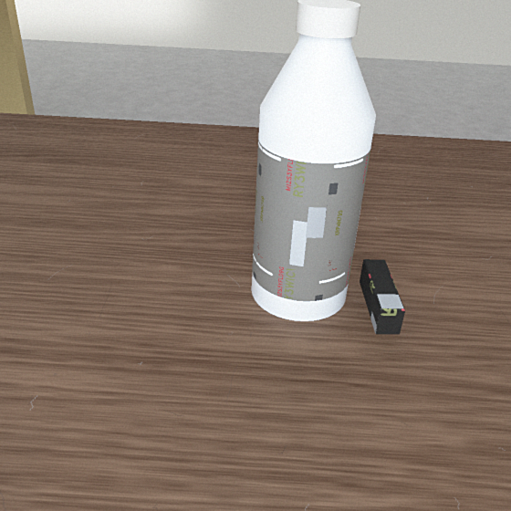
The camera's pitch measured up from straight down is 57°.
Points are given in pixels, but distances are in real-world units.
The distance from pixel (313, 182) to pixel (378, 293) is 8.6 centimeters.
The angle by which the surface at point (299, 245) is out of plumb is 0°.
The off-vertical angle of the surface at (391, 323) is 0°.
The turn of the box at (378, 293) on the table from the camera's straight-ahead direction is 3°.
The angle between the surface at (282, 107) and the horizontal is 63°.
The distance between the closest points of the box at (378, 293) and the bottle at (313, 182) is 1.1 centimeters.
